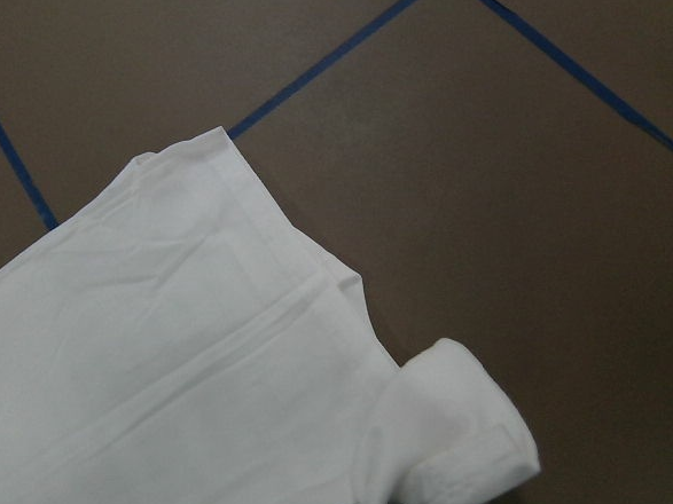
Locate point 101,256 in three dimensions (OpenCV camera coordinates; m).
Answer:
(-0.185, 0.003, 0.415)

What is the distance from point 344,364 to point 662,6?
0.355 meters

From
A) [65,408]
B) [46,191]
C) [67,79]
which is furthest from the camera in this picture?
[67,79]

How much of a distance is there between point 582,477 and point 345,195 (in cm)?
23.7

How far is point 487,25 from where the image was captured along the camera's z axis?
0.421m

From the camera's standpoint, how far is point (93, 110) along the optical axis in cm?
46.7

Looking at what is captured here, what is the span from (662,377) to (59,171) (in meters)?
0.476

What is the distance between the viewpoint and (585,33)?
1.322 ft

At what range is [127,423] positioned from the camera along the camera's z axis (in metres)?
0.370

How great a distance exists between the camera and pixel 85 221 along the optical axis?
42.8 cm

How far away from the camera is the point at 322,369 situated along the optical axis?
0.357 m

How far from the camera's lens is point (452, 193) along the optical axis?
381mm

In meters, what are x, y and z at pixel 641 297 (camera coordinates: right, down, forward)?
(0.191, 0.028, 0.336)

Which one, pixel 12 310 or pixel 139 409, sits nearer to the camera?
pixel 139 409

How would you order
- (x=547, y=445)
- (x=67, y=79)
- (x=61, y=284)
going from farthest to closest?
(x=67, y=79) → (x=61, y=284) → (x=547, y=445)

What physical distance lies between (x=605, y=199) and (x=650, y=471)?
17.0cm

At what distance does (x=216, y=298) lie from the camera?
38.6 cm

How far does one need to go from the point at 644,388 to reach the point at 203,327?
28.8cm

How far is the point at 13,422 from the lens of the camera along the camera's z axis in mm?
385

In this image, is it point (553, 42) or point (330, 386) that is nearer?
point (330, 386)

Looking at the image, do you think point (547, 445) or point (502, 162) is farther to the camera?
point (502, 162)

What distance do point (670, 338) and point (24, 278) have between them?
46.4cm

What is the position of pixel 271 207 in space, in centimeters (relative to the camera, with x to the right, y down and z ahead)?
(-4.9, -3.3, 39.7)
